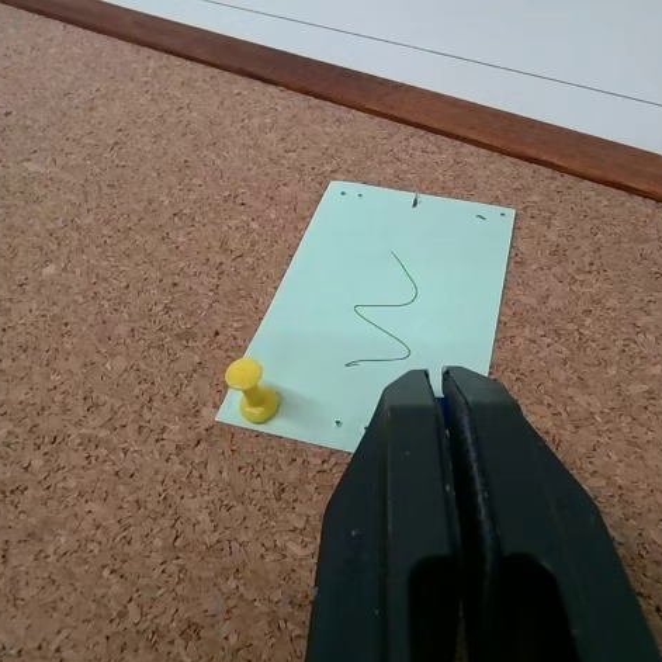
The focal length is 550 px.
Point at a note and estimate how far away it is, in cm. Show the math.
Location: (388, 311)
Opposite edges: (274, 295), (493, 345)
Size in the image = √((493 − 274)² + (345 − 295)²) = 225 px
True size ≈ 5.1 cm
Distance = focal length × true size ÷ size in the image = 550 × 5.1 ÷ 225 = 12.5 cm
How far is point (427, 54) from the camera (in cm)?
21.3
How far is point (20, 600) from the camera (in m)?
0.088
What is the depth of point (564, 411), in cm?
10.8
